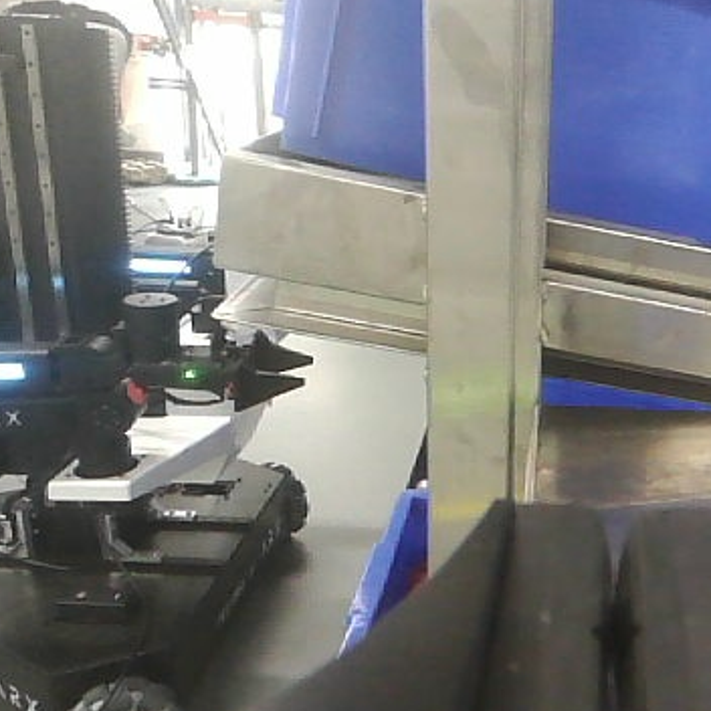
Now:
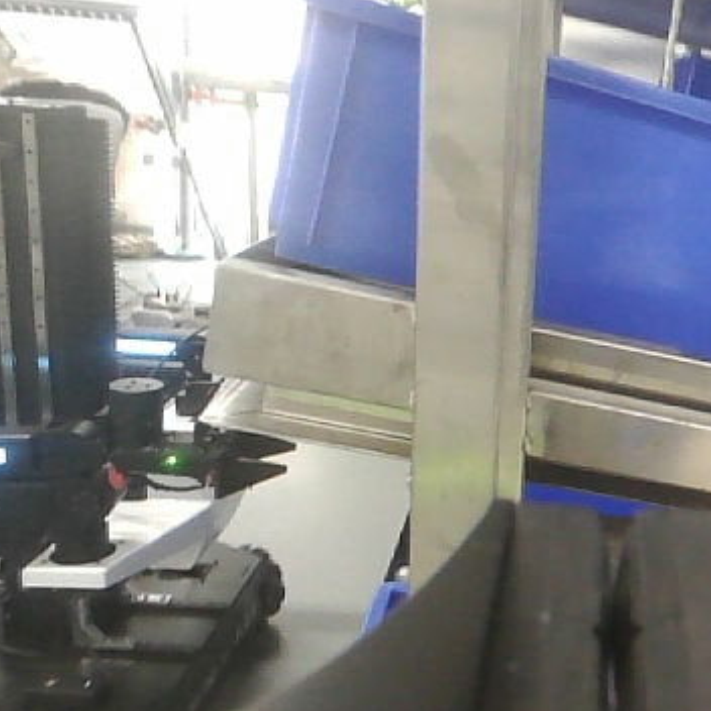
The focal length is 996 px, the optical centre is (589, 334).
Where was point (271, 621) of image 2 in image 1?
[296, 536]
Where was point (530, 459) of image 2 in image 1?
[547, 352]
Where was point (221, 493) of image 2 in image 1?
[240, 406]
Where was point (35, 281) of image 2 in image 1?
[44, 198]
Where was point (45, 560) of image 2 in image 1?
[69, 474]
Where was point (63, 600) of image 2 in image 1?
[90, 516]
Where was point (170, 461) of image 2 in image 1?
[188, 375]
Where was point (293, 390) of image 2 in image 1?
[305, 286]
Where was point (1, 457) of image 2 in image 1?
[19, 372]
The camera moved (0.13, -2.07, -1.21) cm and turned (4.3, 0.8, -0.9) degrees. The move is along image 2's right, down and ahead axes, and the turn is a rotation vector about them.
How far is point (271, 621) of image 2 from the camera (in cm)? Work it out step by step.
Same point in image 1: (296, 536)
Lens distortion: small
Without the rotation = (296, 536) rotated by (-4.3, -0.8, 0.9) degrees = (272, 611)
Disparity in y = 611 - 621 = -10 px
Pixels from centre = 611 - 334 = 277 px
Depth = (focal length * move down - pixels from centre * move ahead) / disparity = (996 * (-2.07) - 277 * (-1.21)) / (-10) = (-2061.72 - (-335.17)) / (-10) = -1726.55 / (-10) = 172.7 cm
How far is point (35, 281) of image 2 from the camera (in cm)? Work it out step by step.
Same point in image 1: (44, 198)
Lens distortion: small
Without the rotation = (44, 198) rotated by (-4.3, -0.8, 0.9) degrees = (32, 264)
Disparity in y = 264 - 281 = -17 px
Pixels from centre = 264 - 334 = -70 px
Depth = (focal length * move down - pixels from centre * move ahead) / disparity = (996 * (-2.07) - (-70) * (-1.21)) / (-17) = (-2061.72 - 84.7) / (-17) = -2146.42 / (-17) = 126.3 cm
